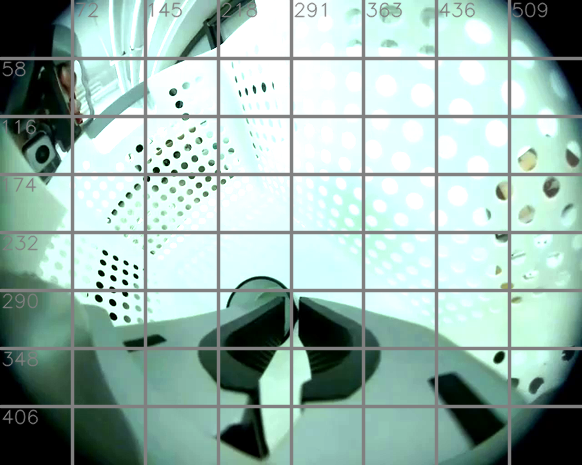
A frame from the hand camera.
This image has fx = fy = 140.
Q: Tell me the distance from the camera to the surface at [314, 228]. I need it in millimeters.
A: Approximately 170 millimeters.
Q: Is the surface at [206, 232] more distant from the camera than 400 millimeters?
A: No
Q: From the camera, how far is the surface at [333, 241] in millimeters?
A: Somewhere near 156 millimeters.
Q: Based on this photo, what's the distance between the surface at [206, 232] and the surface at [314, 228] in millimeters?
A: Roughly 161 millimeters in a straight line.
